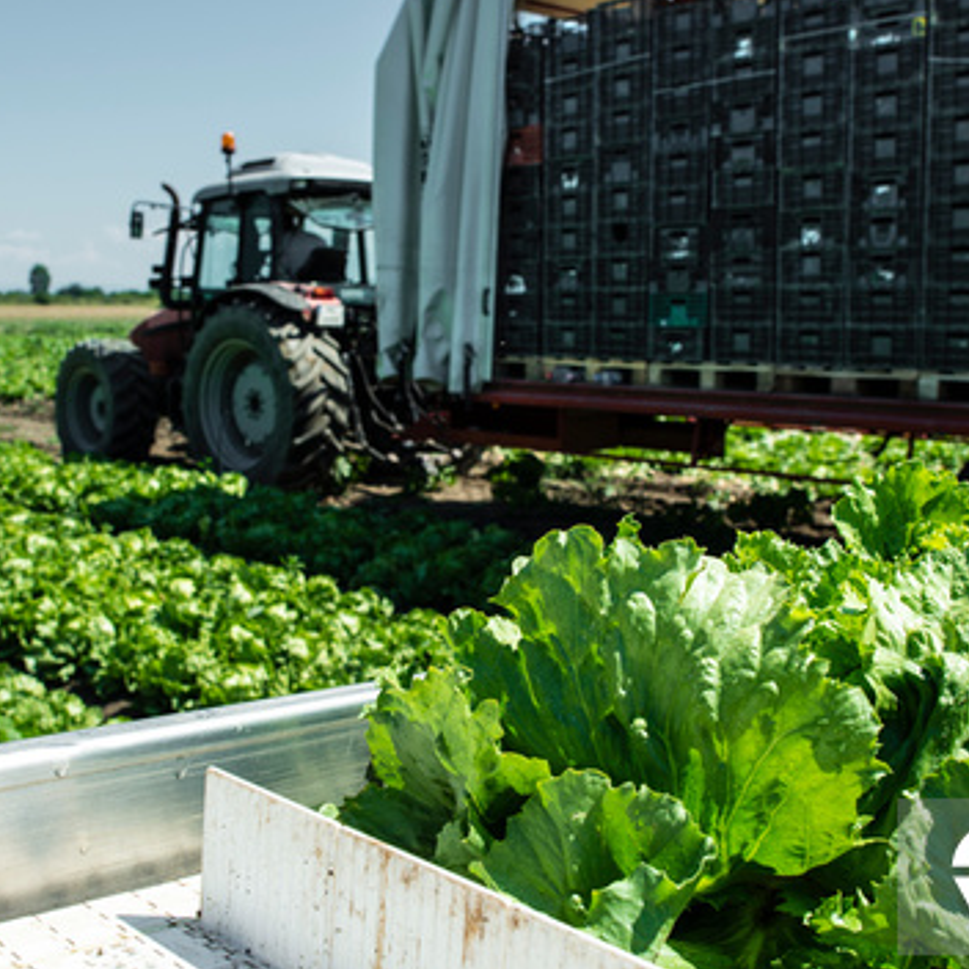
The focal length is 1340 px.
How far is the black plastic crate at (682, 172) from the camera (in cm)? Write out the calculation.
Endpoints: (646, 170), (710, 170)
True size ≈ 38.3 cm
Apparent size = 710 − 646 = 64 px
Depth = focal length × true size ÷ apparent size = 1340 × 38.3 ÷ 64 = 801.9 cm
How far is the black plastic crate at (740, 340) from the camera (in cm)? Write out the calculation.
Endpoints: (704, 330), (776, 330)
True size ≈ 41.7 cm
Apparent size = 776 − 704 = 72 px
Depth = focal length × true size ÷ apparent size = 1340 × 41.7 ÷ 72 = 776.1 cm
